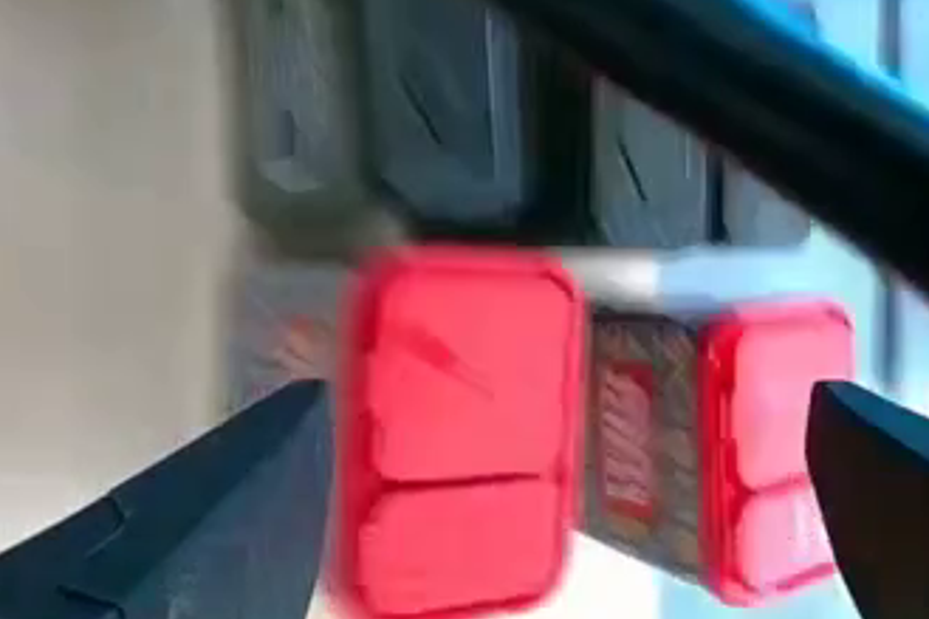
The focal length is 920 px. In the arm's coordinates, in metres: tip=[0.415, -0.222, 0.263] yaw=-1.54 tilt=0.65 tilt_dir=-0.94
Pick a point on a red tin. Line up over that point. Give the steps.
Red tin: at (458, 467)
Spot straight below the gripper: (392, 370)
Offset right in the picture ≈ 0.011 m
Offset up in the picture ≈ -0.017 m
Picture right, in the arm's axes = (cos(yaw), sin(yaw)) = (cos(-1.54), sin(-1.54)) = (0.031, -1.000)
Picture up, in the arm's axes = (-sin(yaw), cos(yaw)) = (1.000, 0.031)
Move = offset right × picture right + offset up × picture up = 0.011 × (0.031, -1.000) + (-0.017) × (1.000, 0.031) = (-0.017, -0.012) m
Target = tip + move = (0.415, -0.222) + (-0.017, -0.012) = (0.398, -0.234) m
Length of the move = √((-0.017)² + (-0.012)²) = 0.021 m
Lined up already (within 0.02 m)? 0.021 ≥ 0.02, so no
